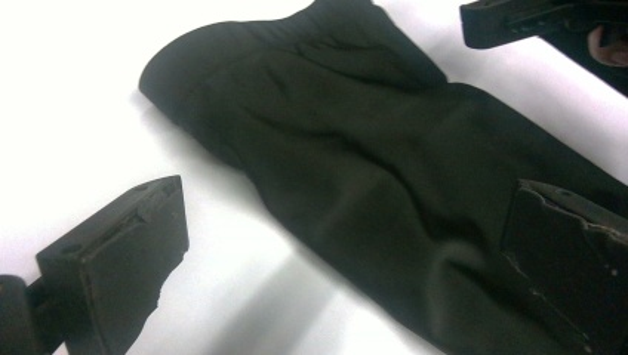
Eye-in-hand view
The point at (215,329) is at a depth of 12.5 cm.
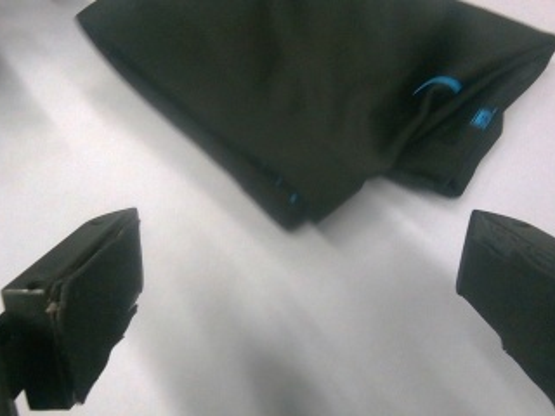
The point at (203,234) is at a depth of 16.3 cm.
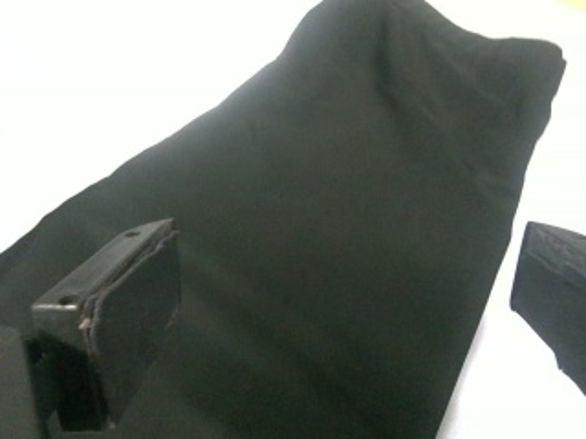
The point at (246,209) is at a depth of 20.7 cm.
